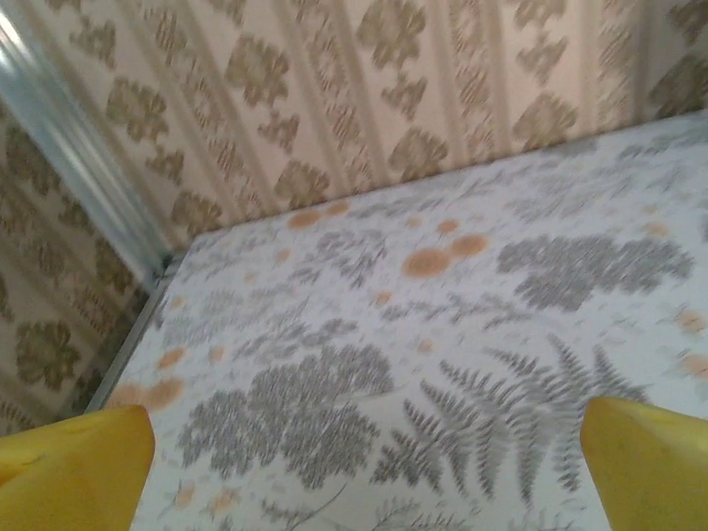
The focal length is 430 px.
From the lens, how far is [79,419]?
0.280 ft

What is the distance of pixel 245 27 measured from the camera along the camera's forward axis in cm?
41.8

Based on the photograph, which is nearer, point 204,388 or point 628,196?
point 204,388

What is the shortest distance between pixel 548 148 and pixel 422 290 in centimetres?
25.0

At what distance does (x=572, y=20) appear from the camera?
413 mm

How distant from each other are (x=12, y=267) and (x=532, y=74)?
53.5 centimetres

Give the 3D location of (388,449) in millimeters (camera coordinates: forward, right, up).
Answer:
(252, 18, -108)

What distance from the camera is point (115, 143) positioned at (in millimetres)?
485

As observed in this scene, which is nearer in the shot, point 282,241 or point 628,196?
point 628,196

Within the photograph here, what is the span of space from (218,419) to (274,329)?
3.43 inches

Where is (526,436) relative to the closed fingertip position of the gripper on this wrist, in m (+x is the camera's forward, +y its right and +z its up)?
(0.142, 0.091, -0.059)

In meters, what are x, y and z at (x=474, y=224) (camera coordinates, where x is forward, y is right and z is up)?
(0.403, 0.109, 0.039)

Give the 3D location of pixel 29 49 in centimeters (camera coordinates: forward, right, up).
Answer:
(41.8, -32.1, 21.2)

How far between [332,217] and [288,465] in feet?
0.94

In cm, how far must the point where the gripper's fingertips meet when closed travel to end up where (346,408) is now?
19.8

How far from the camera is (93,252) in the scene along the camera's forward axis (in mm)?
483

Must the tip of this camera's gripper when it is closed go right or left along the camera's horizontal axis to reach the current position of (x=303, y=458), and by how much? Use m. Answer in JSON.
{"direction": "left", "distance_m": 0.035}

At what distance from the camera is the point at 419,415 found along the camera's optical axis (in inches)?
10.38

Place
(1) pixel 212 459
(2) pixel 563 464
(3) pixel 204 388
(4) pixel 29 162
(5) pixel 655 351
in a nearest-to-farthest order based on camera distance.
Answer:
(2) pixel 563 464 < (5) pixel 655 351 < (1) pixel 212 459 < (3) pixel 204 388 < (4) pixel 29 162

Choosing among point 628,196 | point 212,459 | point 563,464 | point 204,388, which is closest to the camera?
point 563,464

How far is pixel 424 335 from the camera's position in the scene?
31.3 cm

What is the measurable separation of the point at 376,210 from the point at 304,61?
0.17 meters

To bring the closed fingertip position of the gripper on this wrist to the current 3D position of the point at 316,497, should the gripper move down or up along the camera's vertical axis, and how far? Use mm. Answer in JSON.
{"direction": "down", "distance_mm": 96}

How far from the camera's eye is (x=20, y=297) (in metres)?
0.39

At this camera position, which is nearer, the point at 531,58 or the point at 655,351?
the point at 655,351

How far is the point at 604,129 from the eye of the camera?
47.5 centimetres

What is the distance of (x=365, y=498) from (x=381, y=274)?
19.2 centimetres
